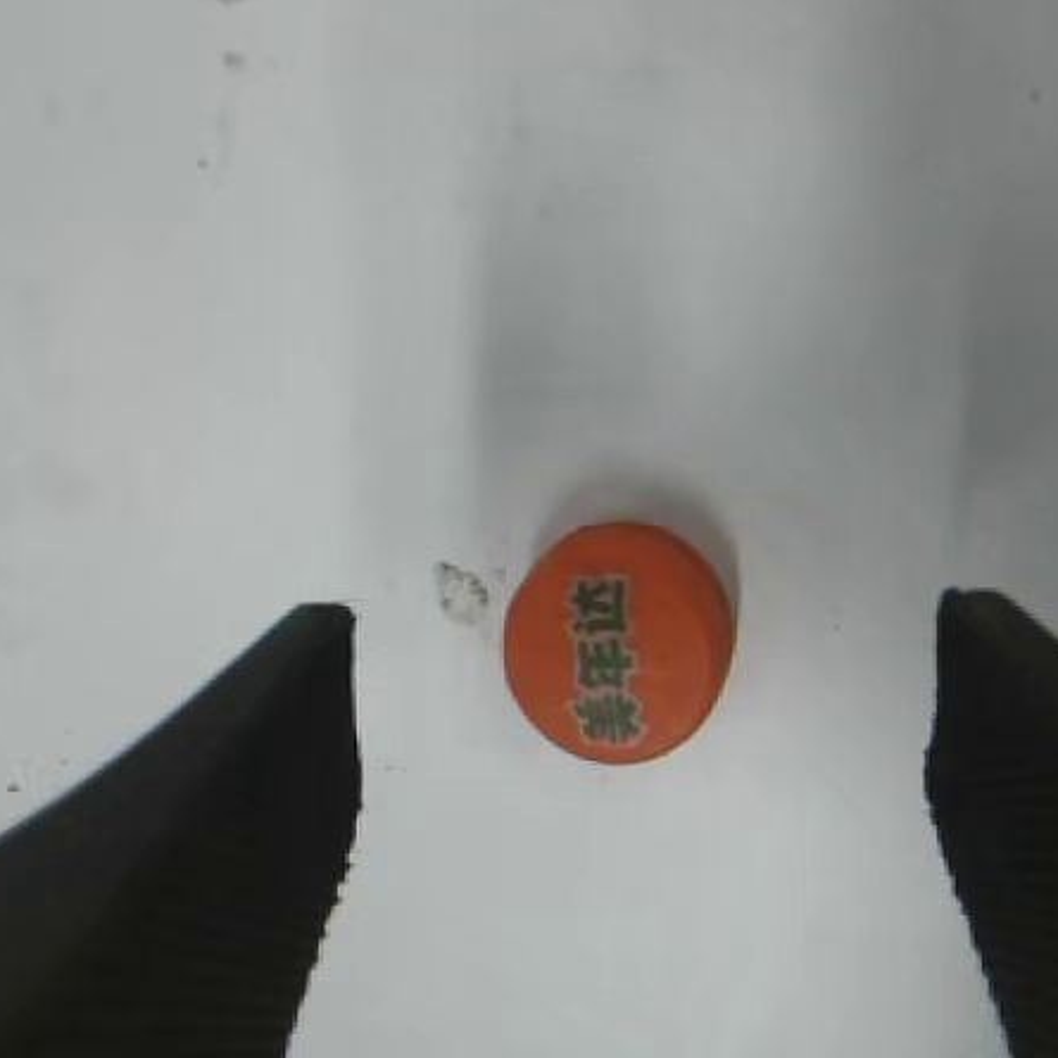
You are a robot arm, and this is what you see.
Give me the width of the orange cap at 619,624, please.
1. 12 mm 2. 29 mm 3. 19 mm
2
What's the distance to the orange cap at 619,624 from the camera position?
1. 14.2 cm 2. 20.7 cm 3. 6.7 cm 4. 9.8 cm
1
